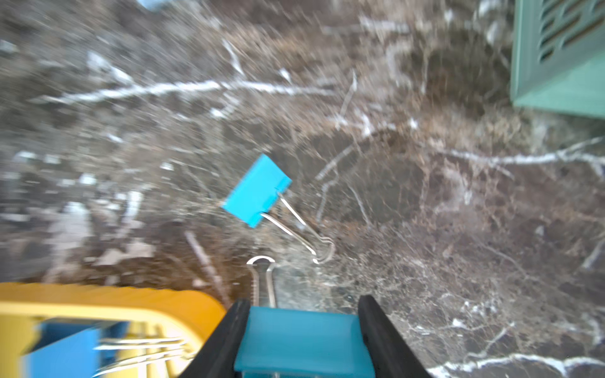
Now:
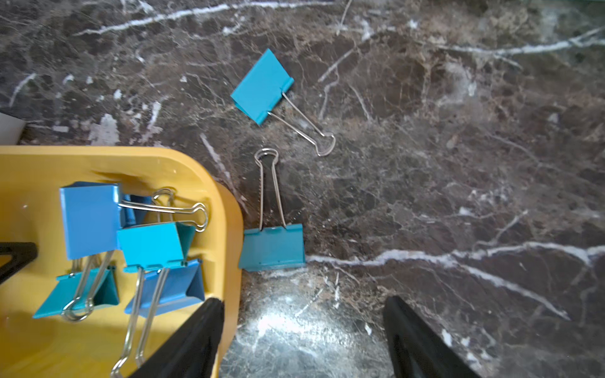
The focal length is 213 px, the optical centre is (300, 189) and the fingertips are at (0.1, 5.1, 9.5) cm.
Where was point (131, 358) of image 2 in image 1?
out of view
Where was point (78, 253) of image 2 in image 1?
out of view
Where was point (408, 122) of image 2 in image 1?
[406, 228]
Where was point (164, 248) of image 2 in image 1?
out of view
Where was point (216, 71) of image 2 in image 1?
[204, 159]
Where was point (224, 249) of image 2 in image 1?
out of view
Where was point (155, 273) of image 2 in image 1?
out of view
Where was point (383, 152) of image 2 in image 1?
[381, 260]
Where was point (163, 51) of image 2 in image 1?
[141, 130]
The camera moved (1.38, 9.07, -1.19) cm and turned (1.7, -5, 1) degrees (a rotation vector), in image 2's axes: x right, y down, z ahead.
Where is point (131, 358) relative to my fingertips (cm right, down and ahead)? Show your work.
Same point in image 1: out of view, so can't triangulate
Estimated depth ~ 15.1 cm
Right of the camera ~ -12.0 cm
Down from the camera ~ 11.3 cm
From the fingertips = (right, down, depth) - fingertips = (-12.0, 11.3, 15.1) - (0.1, 5.1, 9.5) = (-12.1, 6.2, 5.6) cm
Is that point where the fingertips would close? no
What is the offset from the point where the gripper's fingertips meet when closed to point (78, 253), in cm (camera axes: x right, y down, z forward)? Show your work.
Same point in image 1: out of view, so can't triangulate
Estimated depth ~ 15.2 cm
Right of the camera ~ -15.9 cm
Down from the camera ~ 4.3 cm
From the fingertips = (right, down, depth) - fingertips = (-15.9, 4.3, 15.2) - (0.1, 5.1, 9.5) = (-16.0, -0.8, 5.7) cm
Is that point where the fingertips would close? no
